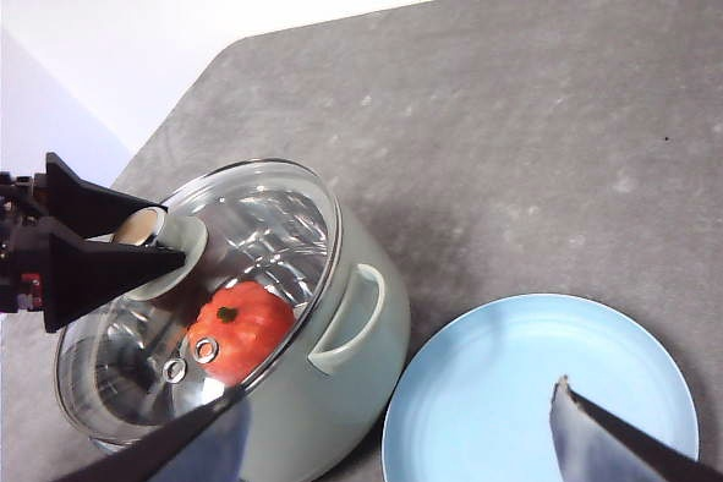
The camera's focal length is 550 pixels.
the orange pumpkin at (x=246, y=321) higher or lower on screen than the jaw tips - higher
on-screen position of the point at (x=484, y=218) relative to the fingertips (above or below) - above
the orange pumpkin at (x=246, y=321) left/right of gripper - left
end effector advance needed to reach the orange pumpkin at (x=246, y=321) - 10 inches
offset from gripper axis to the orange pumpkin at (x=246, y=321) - left: 4 inches, down: 4 inches
